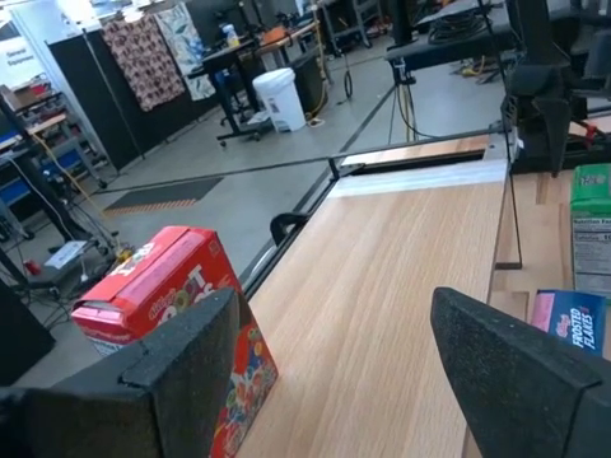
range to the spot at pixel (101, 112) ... 4.88 m
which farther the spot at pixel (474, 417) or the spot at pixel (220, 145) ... the spot at pixel (220, 145)
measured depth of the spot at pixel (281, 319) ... 0.33 m
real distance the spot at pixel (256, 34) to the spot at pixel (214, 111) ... 1.96 m
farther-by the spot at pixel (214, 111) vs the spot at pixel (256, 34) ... 1.75 m
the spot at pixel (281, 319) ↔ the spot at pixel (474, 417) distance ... 0.25 m
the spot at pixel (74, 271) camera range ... 3.02 m
